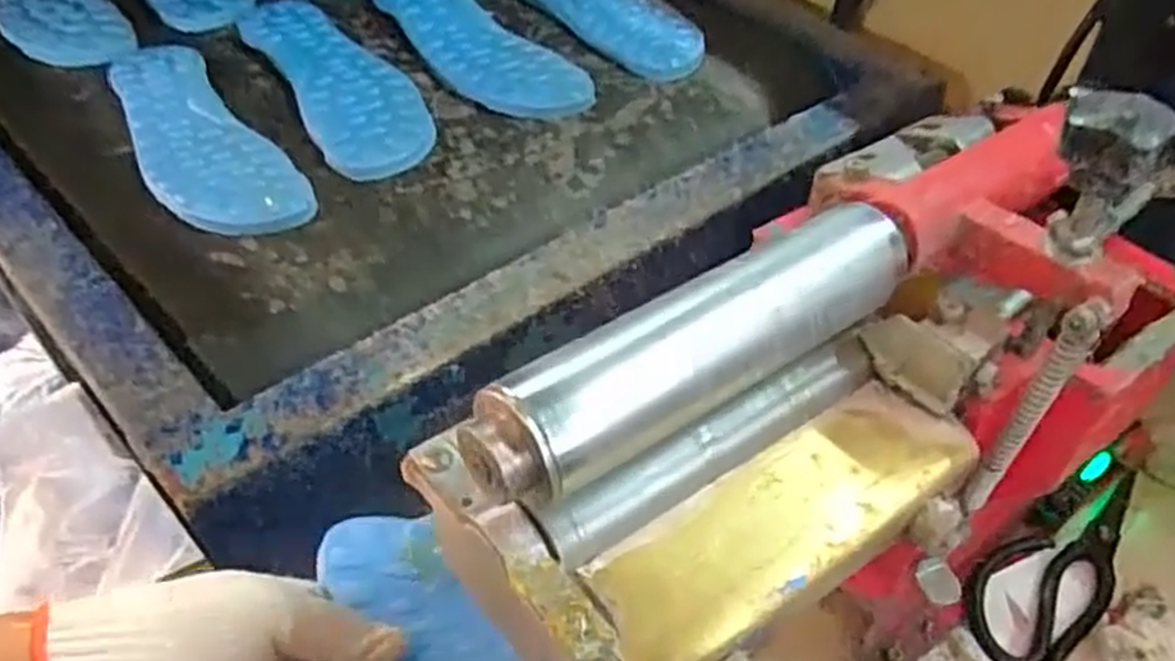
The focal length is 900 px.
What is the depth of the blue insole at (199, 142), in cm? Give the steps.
Edges: (118, 62), (271, 235)
True span: about 15.3 cm
Span in the image = sqrt((271 - 118)^2 + (235 - 62)^2) = 231 px
Distance from the camera = focal length * true span / span in the image = 900 * 15.3 / 231 = 59.6 cm
